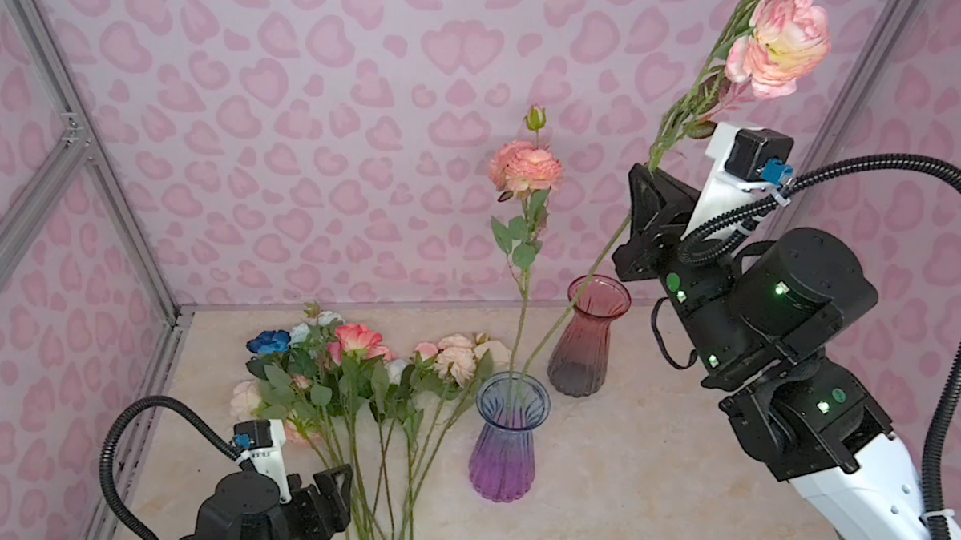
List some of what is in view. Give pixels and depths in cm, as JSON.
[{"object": "blue flower stem", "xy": [265, 341], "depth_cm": 104.5}]
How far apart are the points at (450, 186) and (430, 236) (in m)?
0.114
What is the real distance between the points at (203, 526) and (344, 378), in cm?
54.5
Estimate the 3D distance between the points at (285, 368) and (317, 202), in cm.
30.5
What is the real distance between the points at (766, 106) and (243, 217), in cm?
90.1
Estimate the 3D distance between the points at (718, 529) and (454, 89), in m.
0.795
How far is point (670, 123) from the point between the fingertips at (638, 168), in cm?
5.2
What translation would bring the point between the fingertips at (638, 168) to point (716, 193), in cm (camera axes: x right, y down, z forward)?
2.6, 4.8, -9.3
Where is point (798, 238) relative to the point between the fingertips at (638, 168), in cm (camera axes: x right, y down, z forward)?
5.2, 9.4, -15.1
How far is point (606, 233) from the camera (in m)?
1.144
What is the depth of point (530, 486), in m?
0.950
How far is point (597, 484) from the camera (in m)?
0.975
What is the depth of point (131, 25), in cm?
85.7
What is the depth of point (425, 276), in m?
1.215
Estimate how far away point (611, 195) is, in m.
0.552
